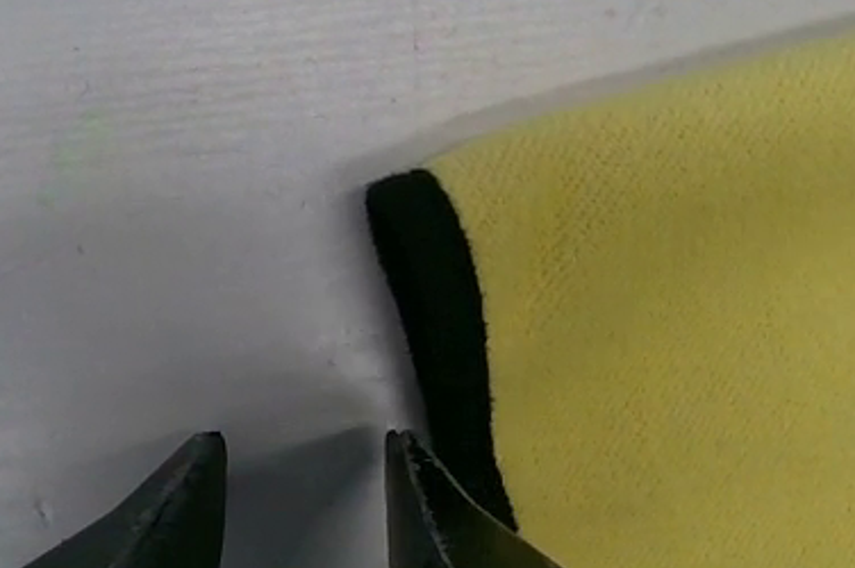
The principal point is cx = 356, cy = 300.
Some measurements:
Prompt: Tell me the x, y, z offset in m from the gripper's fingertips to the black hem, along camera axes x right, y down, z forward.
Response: (0.019, -0.035, 0.004)

